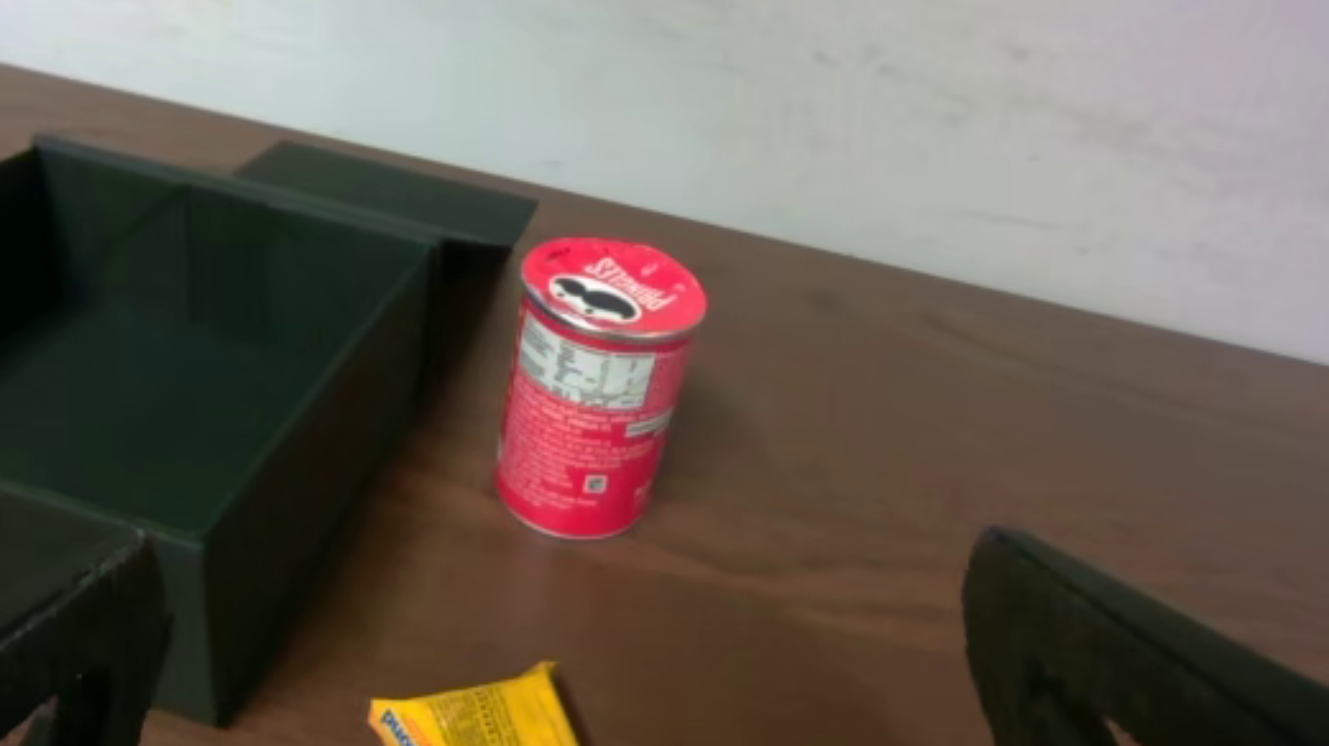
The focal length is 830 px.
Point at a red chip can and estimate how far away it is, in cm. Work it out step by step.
Location: (614, 305)
Edge pixels: (581, 536), (618, 245)
Size in the image = sqrt((618 - 581)^2 + (536 - 245)^2) = 293 px
Actual size: about 11.6 cm
Depth = focal length * actual size / size in the image = 830 * 11.6 / 293 = 32.9 cm
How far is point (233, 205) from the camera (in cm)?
36.7
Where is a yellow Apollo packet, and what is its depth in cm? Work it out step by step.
Location: (499, 716)
Edge pixels: (371, 707), (560, 707)
Size in the image = 560 - 371 = 189 px
Actual size: about 5.4 cm
Depth = focal length * actual size / size in the image = 830 * 5.4 / 189 = 23.7 cm
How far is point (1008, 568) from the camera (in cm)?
8.6
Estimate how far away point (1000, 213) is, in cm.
58.9
